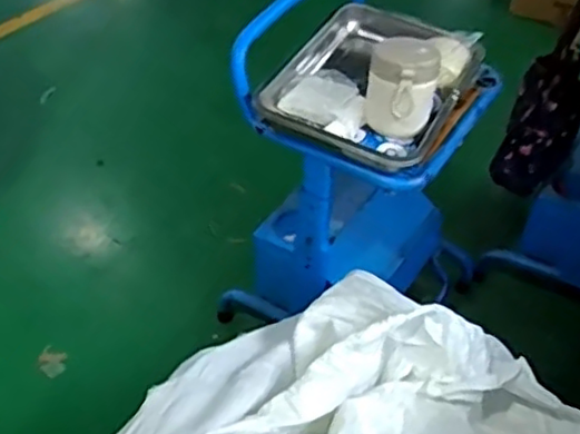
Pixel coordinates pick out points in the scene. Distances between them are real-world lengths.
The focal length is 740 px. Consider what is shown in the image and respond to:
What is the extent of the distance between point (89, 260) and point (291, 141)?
2.410 feet

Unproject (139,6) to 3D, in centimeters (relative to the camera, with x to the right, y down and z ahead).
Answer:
(-52.7, -74.0, 265.9)

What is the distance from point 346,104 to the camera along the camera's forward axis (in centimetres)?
113.7

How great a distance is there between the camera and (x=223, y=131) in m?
2.104

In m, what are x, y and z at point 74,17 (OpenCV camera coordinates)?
(-0.740, -0.684, 2.603)

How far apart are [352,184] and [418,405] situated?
59.0 cm

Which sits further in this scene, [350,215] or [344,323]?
[350,215]

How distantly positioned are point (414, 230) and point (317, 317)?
0.548 m

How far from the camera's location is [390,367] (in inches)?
38.56

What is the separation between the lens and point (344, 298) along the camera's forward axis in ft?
3.385

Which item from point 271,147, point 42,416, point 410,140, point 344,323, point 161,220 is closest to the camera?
point 344,323

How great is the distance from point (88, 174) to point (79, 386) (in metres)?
0.665

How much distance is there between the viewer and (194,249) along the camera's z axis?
1.720 meters

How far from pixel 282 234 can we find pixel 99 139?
83.0 centimetres

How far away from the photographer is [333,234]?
1.369 m

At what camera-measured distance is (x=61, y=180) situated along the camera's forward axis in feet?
6.178

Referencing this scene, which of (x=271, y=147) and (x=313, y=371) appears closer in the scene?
(x=313, y=371)

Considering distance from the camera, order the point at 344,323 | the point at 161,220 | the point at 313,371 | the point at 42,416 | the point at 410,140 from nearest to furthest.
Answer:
the point at 313,371 < the point at 344,323 < the point at 410,140 < the point at 42,416 < the point at 161,220

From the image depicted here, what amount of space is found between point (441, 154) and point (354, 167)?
13.9 centimetres

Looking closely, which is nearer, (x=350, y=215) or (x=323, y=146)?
(x=323, y=146)

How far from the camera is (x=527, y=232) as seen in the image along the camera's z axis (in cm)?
161.5

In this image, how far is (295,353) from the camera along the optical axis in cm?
99.1

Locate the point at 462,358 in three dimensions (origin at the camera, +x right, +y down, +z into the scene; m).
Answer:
(0.225, 0.185, 0.954)
